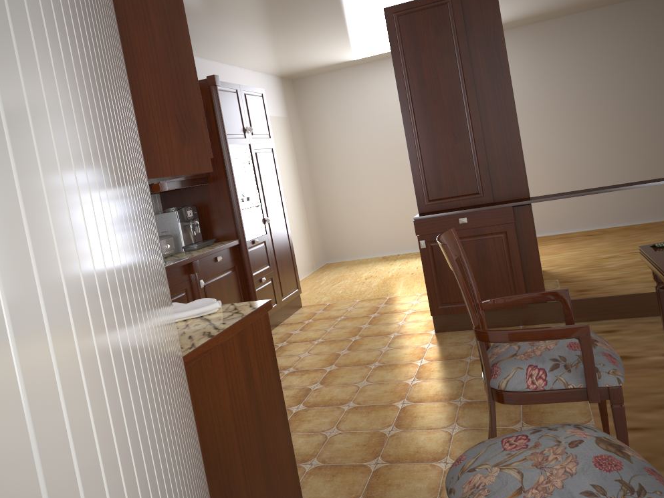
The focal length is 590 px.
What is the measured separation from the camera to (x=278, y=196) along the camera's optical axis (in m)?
5.26

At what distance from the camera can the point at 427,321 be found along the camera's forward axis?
14.2 ft

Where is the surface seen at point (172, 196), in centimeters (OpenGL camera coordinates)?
(-122, 40, -452)

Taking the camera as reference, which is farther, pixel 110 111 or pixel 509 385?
pixel 509 385

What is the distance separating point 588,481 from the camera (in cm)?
107

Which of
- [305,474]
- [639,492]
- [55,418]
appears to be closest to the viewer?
[55,418]

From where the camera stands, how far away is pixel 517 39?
670 centimetres

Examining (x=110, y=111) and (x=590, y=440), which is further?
(x=590, y=440)

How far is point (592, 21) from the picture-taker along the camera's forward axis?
643cm

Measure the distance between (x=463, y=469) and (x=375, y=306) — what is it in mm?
3828

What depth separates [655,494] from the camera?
3.42 feet

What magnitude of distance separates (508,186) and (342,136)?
157 inches

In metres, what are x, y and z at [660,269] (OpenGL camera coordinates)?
(0.95, -0.06, -1.72)

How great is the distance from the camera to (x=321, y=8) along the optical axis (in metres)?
4.45

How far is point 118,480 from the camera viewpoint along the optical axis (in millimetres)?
378

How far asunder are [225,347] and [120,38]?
2.82 feet

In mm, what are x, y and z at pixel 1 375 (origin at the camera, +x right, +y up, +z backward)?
(-114, -43, -207)

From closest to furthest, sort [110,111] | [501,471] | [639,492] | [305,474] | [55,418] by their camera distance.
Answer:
[55,418] → [110,111] → [639,492] → [501,471] → [305,474]

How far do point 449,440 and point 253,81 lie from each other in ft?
16.1

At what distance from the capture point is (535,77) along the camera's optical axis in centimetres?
672

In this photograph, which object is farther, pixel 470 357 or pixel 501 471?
pixel 470 357

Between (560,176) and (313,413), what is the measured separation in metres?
4.96

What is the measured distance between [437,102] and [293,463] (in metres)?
2.62
